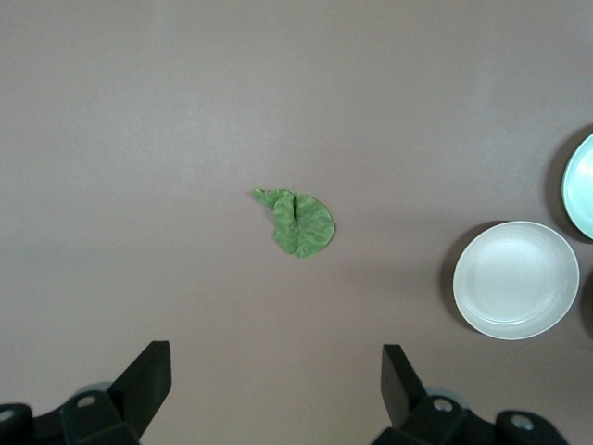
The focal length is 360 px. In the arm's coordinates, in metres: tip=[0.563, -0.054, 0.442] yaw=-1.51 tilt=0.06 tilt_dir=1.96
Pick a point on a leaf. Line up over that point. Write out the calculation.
Leaf: at (306, 226)
Spot straight below the gripper: (307, 235)
Gap right in the image: about -0.002 m
Gap up in the image: about 0.015 m
Image right, in the arm's axes = (cos(yaw), sin(yaw)) = (cos(-1.51), sin(-1.51)) = (0.061, -0.998)
Image up, in the arm's axes = (-sin(yaw), cos(yaw)) = (0.998, 0.061)
Move = gap right * image right + gap up * image up = -0.002 * (0.061, -0.998) + 0.015 * (0.998, 0.061) = (0.015, 0.003) m
Target = tip + move = (0.563, -0.054) + (0.015, 0.003) = (0.578, -0.051) m
Distance to move = sqrt(0.015^2 + 0.003^2) = 0.015 m
Lined up to begin with (within 0.02 m)? 0.015 < 0.02, so yes
